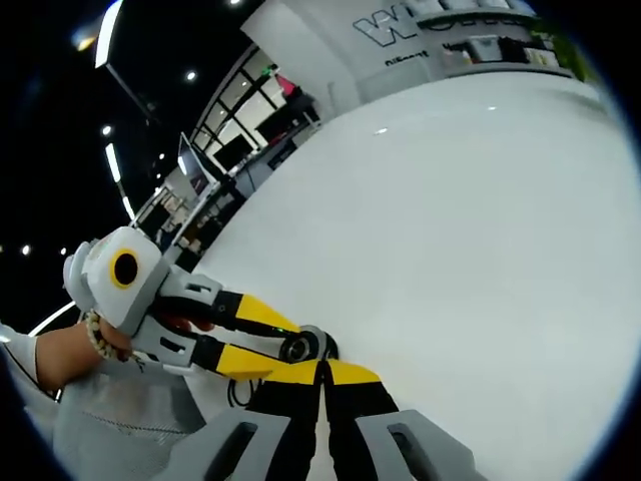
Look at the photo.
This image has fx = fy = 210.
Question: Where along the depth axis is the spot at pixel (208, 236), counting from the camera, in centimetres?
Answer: 298 centimetres

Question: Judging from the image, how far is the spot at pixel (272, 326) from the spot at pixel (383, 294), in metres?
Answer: 0.08 metres

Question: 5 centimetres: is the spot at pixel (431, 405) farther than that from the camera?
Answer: yes

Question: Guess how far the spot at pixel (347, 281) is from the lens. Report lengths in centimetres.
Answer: 18 centimetres

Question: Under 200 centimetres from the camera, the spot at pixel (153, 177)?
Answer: no

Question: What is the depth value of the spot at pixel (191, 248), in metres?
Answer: 3.16 metres

